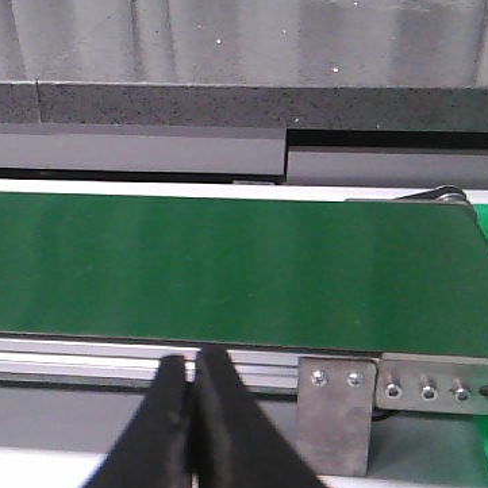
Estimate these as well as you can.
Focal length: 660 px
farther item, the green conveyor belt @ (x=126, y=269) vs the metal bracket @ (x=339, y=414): The green conveyor belt.
